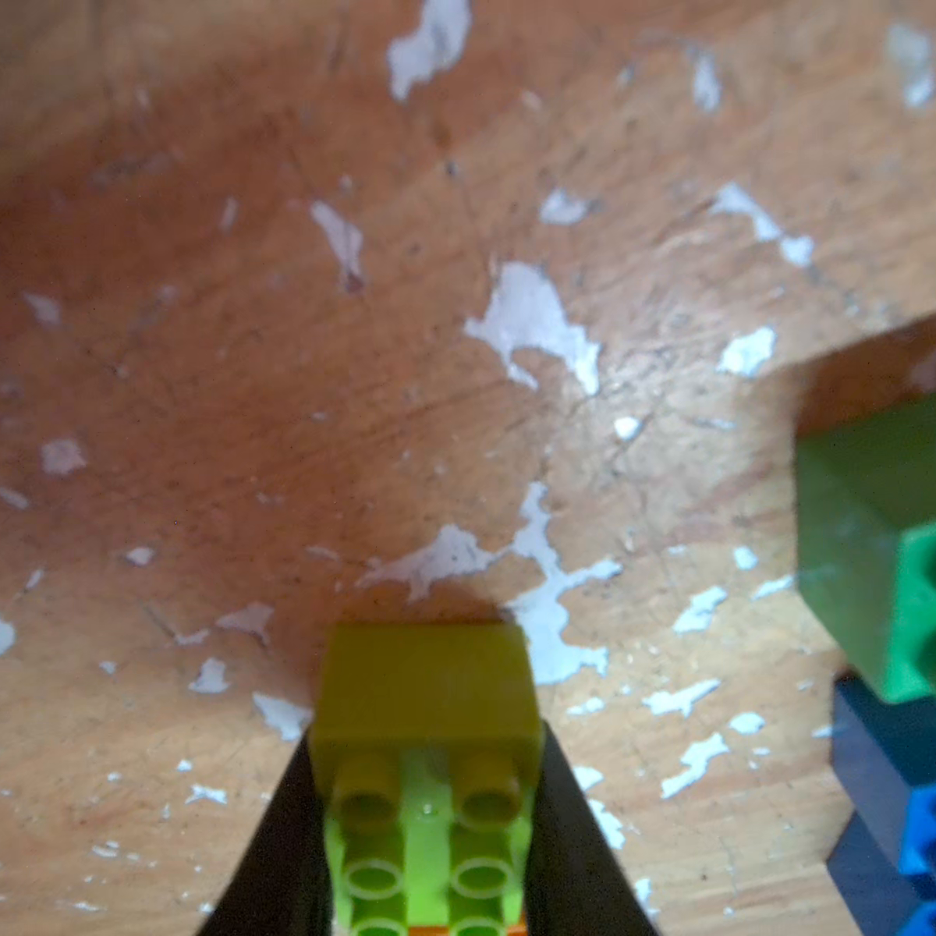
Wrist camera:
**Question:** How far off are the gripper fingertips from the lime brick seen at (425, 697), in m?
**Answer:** 0.027

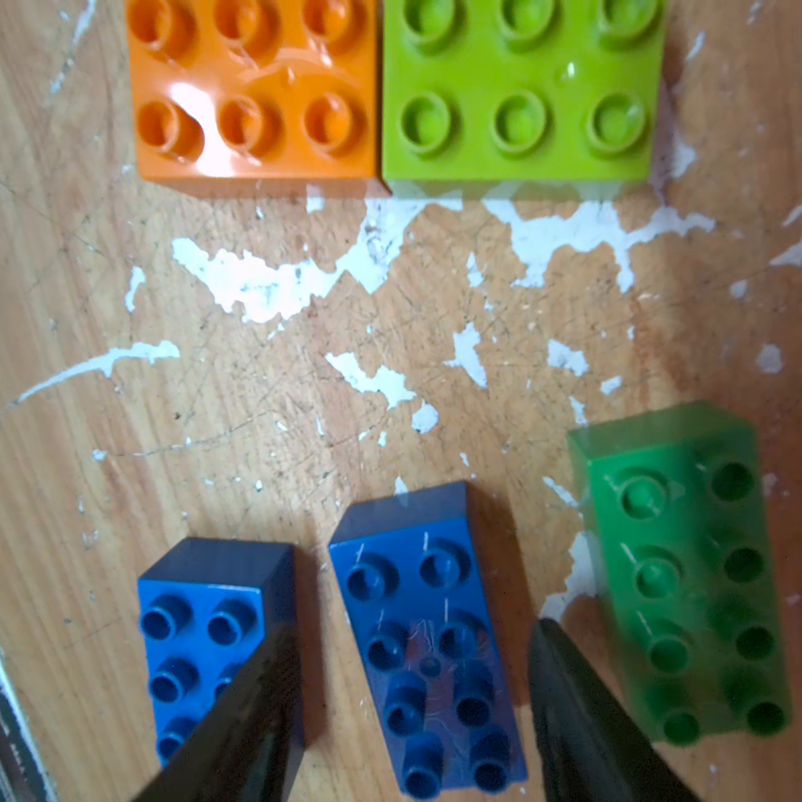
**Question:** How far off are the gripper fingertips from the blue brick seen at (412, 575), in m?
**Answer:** 0.014

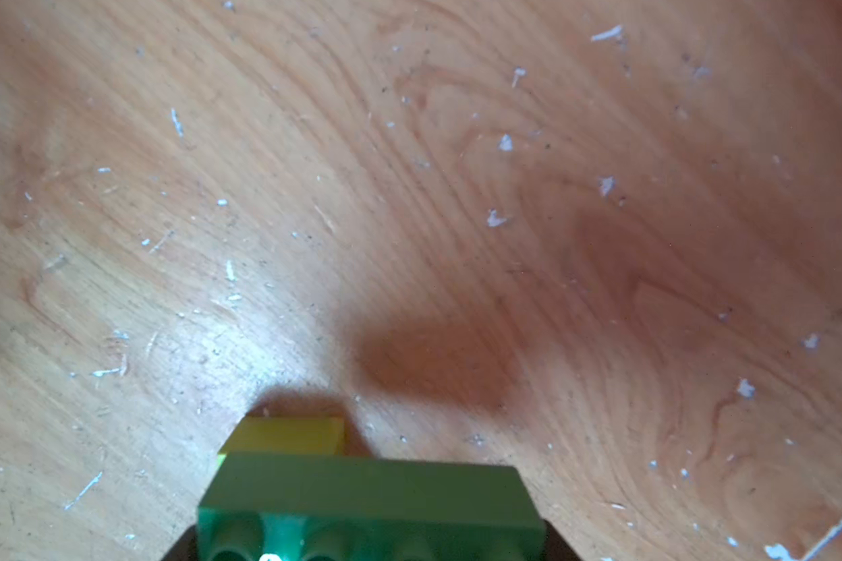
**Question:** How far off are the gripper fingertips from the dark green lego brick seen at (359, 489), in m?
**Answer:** 0.021

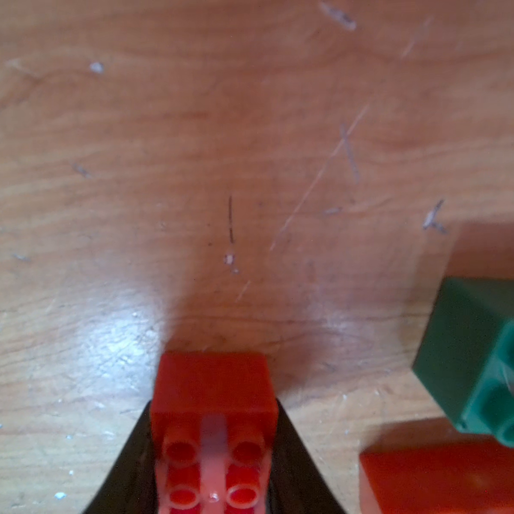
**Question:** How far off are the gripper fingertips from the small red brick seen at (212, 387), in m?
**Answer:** 0.023

